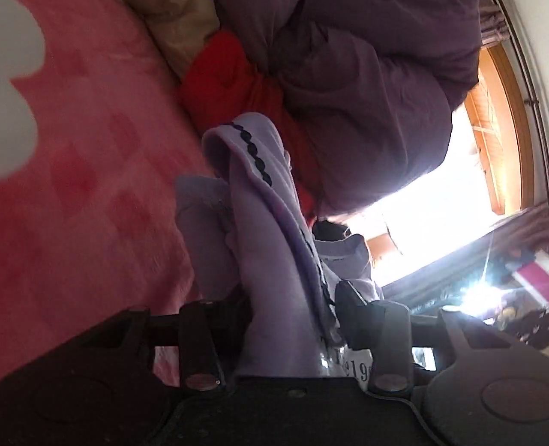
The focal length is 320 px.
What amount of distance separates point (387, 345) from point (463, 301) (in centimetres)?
256.3

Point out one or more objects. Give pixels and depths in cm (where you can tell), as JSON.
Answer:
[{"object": "lilac sweatshirt", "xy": [270, 246], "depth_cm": 11.6}, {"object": "red blanket", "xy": [227, 79], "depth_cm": 42.3}, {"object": "purple quilt", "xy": [373, 67], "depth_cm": 48.9}, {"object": "pink flowered bedspread", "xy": [60, 178], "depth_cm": 18.1}, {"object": "bright window", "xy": [445, 204]}]

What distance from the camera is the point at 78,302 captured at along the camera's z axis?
0.164 metres

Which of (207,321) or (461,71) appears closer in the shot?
(207,321)

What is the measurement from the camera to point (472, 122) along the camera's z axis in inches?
118.01

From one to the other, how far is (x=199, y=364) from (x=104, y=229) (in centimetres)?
18.1

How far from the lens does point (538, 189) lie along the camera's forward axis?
2071mm

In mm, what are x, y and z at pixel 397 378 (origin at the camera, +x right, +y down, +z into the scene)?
(26, 34, 60)

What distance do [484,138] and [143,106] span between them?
3766 millimetres

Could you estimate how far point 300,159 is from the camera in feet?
1.849

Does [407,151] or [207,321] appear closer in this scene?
[207,321]

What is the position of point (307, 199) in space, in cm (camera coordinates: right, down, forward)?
(6.2, -4.5, 60.9)

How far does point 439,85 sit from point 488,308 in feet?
6.903

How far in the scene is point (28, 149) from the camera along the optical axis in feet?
0.513

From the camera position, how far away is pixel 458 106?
2.036 feet

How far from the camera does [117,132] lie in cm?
26.1

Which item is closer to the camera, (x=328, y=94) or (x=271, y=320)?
(x=271, y=320)

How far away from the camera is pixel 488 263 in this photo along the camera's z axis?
87.34 inches
